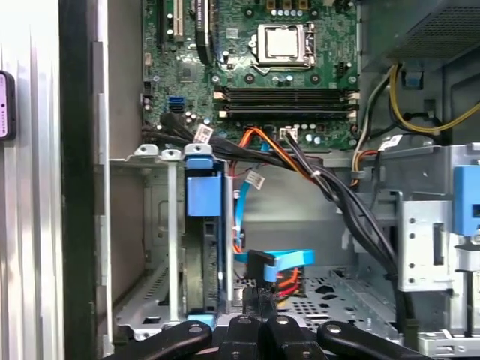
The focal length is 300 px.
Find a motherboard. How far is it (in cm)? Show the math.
Location: (234, 65)
Edges: (144, 75), (357, 75)
Size in pixels = 357 - 144 = 213 px
Actual size ~ 24.3 cm
Depth = focal length * actual size / size in pixels = 300 * 24.3 / 213 = 34.2 cm
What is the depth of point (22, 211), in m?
0.35
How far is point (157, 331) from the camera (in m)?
0.20
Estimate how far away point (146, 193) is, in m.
0.35
